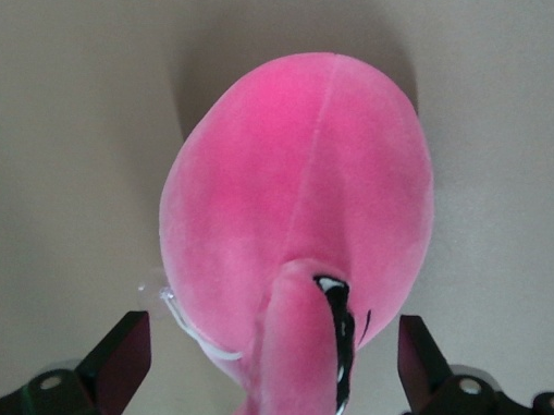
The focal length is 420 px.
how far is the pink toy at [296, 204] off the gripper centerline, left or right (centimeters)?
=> right 0.9cm
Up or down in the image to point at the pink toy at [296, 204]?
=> up
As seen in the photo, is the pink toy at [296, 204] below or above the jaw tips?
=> above
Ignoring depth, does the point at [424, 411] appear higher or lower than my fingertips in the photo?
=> lower
